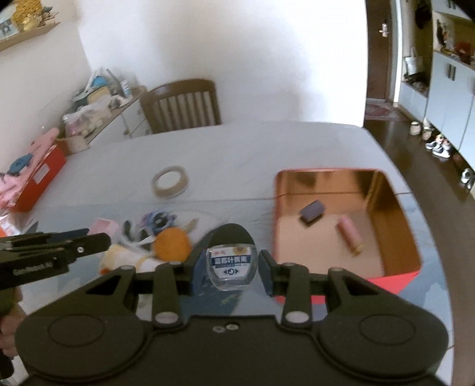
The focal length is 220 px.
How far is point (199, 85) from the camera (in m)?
1.018
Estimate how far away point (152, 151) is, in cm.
57.2
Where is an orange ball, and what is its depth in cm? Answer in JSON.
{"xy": [172, 246], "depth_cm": 28.0}
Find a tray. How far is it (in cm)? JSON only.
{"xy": [363, 194], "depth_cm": 32.5}
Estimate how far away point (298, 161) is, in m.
0.431
